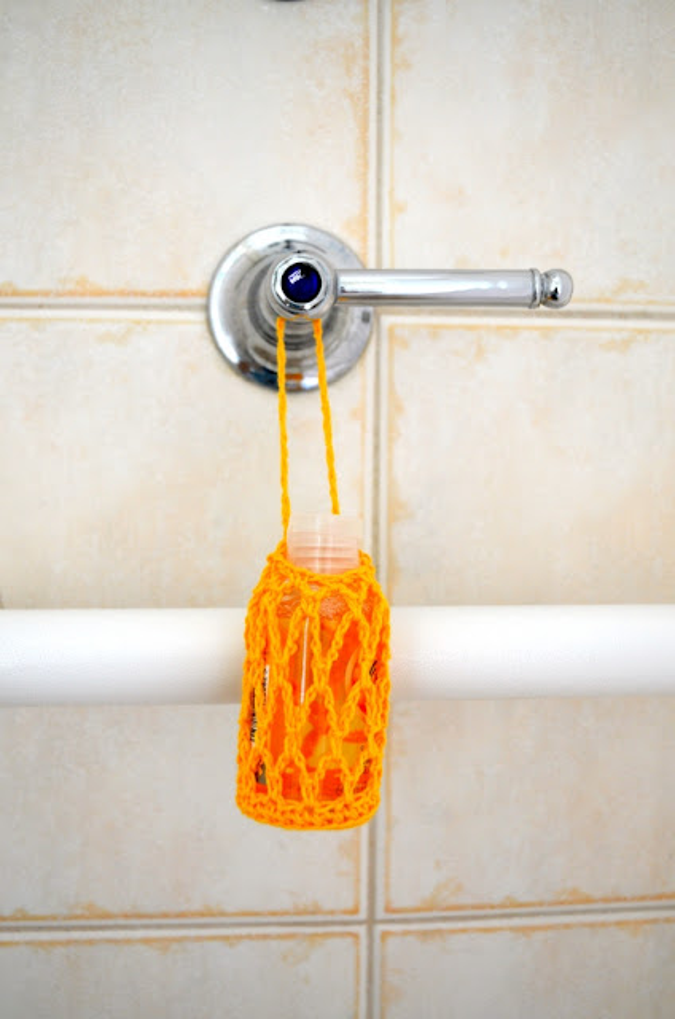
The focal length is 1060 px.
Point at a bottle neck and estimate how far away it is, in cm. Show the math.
Pixel: (323, 542)
Opposite edges: (287, 537), (357, 546)
Size in pixels = √((357 - 287)² + (546 - 537)²) = 71 px
Actual size ≈ 2.4 cm
Depth = focal length · actual size / size in pixels = 1060 · 2.4 / 71 = 35.8 cm
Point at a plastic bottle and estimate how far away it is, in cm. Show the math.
Pixel: (322, 558)
Opposite edges: (322, 516), (322, 796)
Size in pixels = 796 - 516 = 280 px
Actual size ≈ 9.6 cm
Depth = focal length · actual size / size in pixels = 1060 · 9.6 / 280 = 36.3 cm
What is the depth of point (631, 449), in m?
0.477
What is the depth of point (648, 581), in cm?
48.0
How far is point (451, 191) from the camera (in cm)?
46.2
